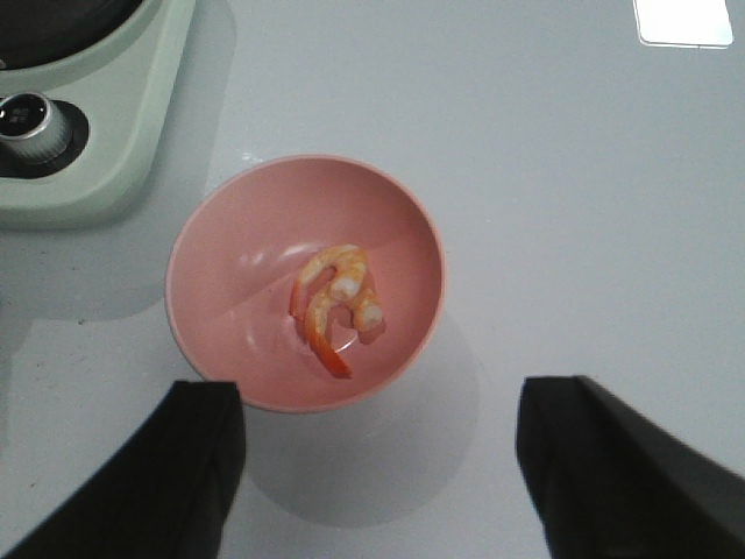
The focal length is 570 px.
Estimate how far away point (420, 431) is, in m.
0.304
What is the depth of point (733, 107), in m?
0.399
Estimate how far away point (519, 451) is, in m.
0.112
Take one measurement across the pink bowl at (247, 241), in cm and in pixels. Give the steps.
Actual span ≈ 13.4 cm
Edges: (192, 214), (420, 351)
Apparent span = sqrt((420 - 192)^2 + (351 - 214)^2) = 266 px
